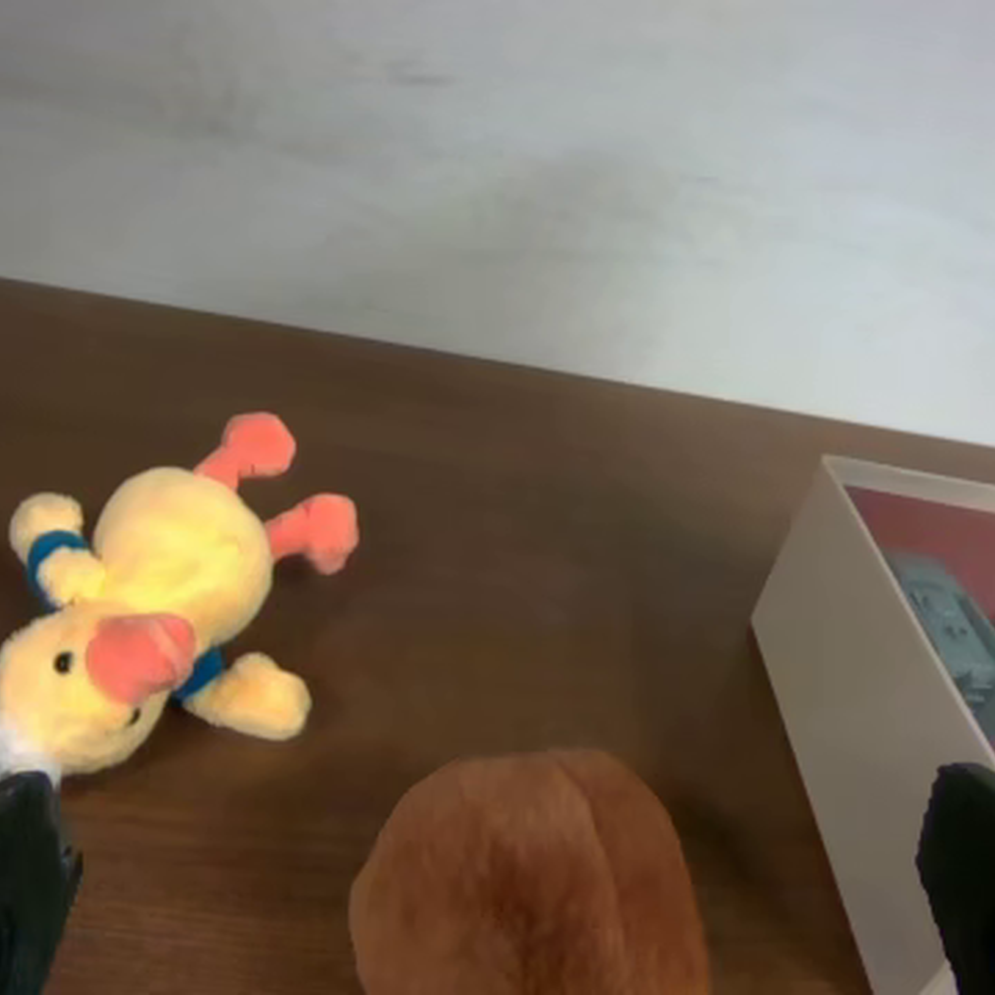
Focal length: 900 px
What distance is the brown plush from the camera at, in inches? ~7.4 inches.
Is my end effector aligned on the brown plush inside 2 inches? No.
